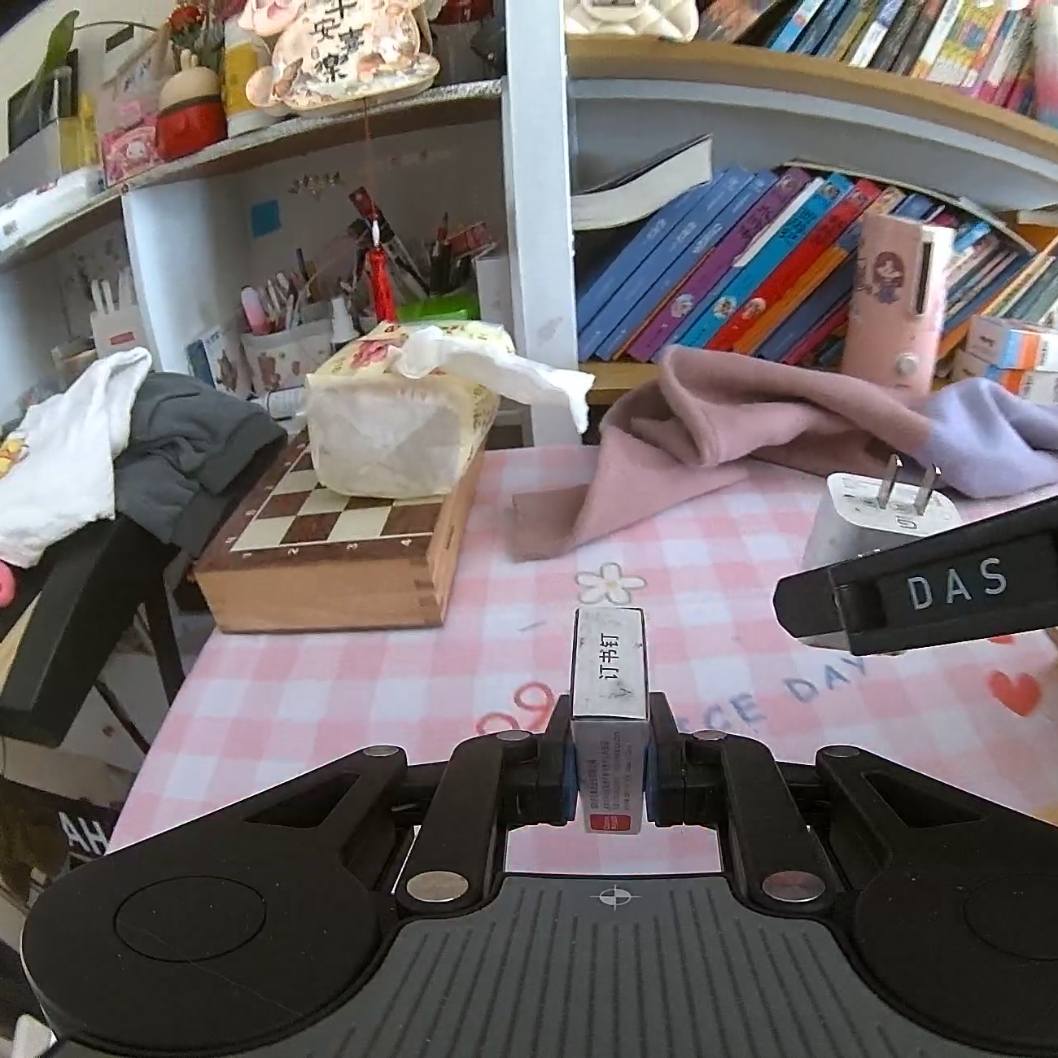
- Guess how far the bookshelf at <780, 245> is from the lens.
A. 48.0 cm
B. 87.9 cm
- A.
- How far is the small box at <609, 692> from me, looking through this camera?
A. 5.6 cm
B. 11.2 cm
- B.
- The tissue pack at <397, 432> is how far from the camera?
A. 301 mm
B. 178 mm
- A.
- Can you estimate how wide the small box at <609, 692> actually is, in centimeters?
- 1.4 cm
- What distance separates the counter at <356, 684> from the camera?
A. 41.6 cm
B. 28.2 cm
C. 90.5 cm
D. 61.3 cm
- B.
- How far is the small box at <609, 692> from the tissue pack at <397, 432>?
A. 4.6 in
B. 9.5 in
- B.
